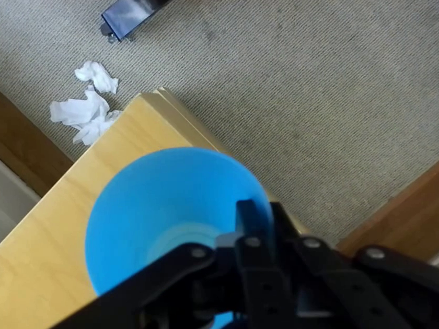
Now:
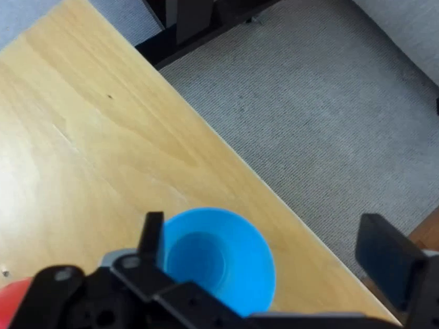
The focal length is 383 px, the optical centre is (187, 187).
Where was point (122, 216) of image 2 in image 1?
hidden
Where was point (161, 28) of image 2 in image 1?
out of view
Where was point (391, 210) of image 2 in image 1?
[430, 131]
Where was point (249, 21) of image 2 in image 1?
out of view
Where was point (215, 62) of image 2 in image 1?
out of view
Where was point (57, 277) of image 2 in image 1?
on the gripper
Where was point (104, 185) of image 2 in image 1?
hidden
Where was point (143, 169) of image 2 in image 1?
hidden
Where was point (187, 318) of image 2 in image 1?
on the gripper
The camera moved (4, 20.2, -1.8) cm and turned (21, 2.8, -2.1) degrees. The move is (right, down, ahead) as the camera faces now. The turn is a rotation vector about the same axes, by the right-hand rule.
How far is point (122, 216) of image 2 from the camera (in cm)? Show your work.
Same point in image 1: hidden, so can't triangulate
Depth ≈ 30.4 cm
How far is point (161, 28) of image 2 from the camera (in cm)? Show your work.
Same point in image 1: out of view, so can't triangulate
Depth ≈ 109.5 cm
